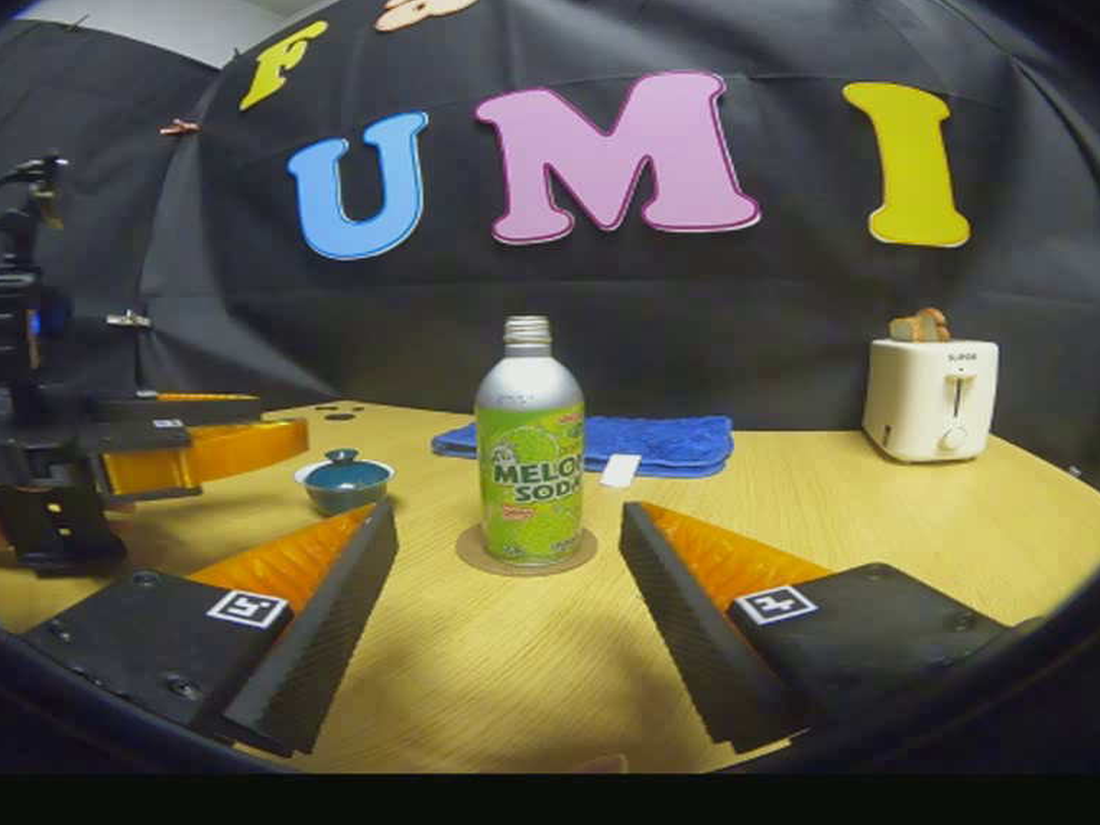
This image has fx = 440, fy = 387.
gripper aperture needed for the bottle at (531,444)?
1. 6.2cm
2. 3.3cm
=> 1
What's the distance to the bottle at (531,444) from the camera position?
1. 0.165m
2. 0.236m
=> 2
